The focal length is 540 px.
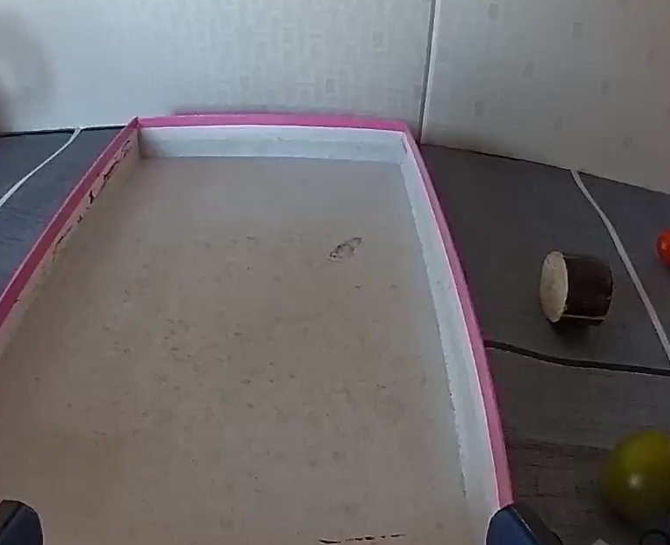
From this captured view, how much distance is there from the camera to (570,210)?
0.342 metres

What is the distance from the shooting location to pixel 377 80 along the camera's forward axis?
0.371 meters

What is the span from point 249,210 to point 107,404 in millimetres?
149

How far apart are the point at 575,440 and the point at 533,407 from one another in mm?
23

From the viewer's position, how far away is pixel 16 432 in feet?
0.567

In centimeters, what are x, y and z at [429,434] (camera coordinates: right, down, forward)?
(3.6, 6.0, 19.2)

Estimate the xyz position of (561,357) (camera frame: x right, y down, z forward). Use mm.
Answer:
(106, 36, 231)

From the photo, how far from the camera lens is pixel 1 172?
0.348 metres

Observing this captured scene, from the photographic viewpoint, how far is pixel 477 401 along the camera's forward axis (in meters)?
0.178

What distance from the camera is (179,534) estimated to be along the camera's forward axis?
0.151 meters

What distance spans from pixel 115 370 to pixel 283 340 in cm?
7.2

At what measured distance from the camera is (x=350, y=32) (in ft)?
1.151

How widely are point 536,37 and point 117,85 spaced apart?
315 mm

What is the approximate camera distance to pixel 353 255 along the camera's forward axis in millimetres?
277

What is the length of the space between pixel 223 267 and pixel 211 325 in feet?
0.138

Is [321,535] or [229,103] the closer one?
[321,535]

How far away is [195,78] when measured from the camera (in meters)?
0.375

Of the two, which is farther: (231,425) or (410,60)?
(410,60)

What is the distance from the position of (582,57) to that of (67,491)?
0.407 metres

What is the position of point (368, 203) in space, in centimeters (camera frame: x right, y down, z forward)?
(2.0, -4.1, 32.0)

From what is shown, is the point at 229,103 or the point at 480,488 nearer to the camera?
the point at 480,488

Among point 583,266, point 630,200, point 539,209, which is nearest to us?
point 583,266

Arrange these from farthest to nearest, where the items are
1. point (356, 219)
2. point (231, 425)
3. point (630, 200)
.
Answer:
point (630, 200) → point (356, 219) → point (231, 425)
